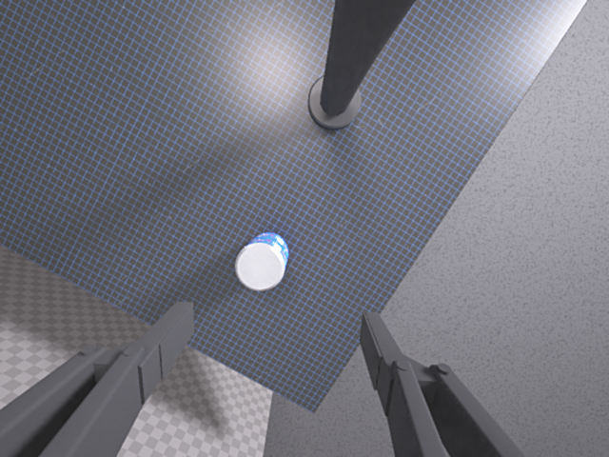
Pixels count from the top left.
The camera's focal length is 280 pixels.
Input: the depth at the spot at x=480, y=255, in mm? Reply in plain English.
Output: The spot at x=480, y=255 lies at roughly 1314 millimeters from the camera.
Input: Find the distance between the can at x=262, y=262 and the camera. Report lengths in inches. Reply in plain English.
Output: The distance between the lens and the can at x=262, y=262 is 16.4 inches.
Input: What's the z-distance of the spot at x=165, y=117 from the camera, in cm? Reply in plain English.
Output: From the lens, the spot at x=165, y=117 is about 49.4 centimeters away.
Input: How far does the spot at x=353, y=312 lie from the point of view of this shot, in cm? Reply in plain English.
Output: The spot at x=353, y=312 has a depth from the camera of 54.2 centimeters.
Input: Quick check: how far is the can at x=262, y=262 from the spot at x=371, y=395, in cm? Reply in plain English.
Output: Taking depth into account, the can at x=262, y=262 and the spot at x=371, y=395 are 132.4 centimeters apart.
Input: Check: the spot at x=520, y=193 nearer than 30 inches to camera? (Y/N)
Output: N
